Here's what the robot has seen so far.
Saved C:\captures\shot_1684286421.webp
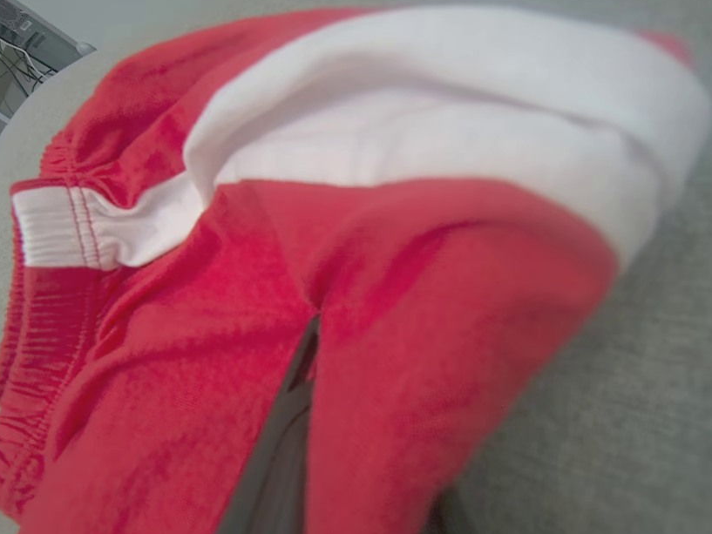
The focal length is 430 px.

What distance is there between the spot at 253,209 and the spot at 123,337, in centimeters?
Just about 5.0 cm.
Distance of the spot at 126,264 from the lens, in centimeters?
Roughly 12.1 cm from the viewpoint.
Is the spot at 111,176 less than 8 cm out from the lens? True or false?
False
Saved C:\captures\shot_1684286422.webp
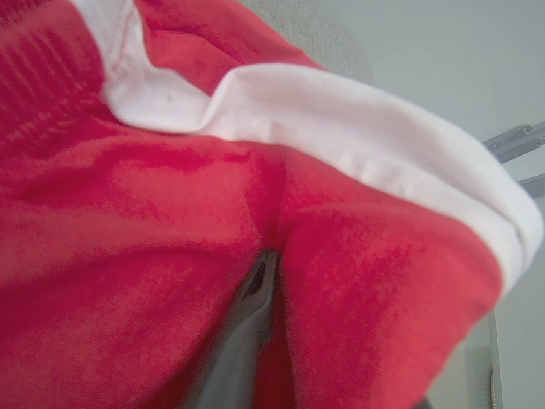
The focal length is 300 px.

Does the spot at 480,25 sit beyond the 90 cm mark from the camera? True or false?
False
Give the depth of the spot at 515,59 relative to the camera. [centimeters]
Close to 49.1 cm.
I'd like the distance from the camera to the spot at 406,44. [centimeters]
Approximately 50.1 cm.
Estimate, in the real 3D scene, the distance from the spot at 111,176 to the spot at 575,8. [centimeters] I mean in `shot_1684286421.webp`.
About 14.4 cm.
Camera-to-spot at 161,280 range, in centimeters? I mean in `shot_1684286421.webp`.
Depth: 11.4 cm.
